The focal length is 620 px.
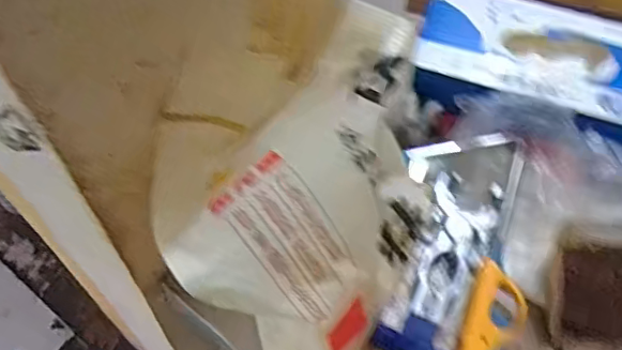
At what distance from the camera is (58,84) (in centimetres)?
30.6

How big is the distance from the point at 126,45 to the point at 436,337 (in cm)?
33.7

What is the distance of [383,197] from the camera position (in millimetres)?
503

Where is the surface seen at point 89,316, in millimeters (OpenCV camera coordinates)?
(-456, 291, 1271)

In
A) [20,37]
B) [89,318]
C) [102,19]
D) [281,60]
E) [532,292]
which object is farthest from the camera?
[89,318]

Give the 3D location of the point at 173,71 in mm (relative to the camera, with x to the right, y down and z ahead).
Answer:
(-81, -61, 374)

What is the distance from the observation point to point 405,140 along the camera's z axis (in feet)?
1.813

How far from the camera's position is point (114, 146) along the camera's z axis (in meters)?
0.367

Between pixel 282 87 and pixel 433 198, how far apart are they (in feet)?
0.623

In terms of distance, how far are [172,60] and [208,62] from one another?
0.101ft

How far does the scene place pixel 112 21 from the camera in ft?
1.057

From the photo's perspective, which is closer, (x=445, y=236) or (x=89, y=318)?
(x=445, y=236)

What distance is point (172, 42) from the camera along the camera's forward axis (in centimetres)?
36.4

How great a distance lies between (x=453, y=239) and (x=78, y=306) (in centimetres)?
96.0

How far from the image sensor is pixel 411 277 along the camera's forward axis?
53.7cm

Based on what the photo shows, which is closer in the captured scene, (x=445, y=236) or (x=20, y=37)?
(x=20, y=37)

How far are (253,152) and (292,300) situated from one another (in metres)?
0.119

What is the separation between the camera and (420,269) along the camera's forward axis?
0.536 m

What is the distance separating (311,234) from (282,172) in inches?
1.73

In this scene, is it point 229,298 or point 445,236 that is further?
point 445,236

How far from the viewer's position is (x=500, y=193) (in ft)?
1.856

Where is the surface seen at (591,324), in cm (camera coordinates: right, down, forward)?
(23.6, 12.6, 51.7)

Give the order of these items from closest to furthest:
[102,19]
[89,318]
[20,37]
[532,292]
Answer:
1. [20,37]
2. [102,19]
3. [532,292]
4. [89,318]
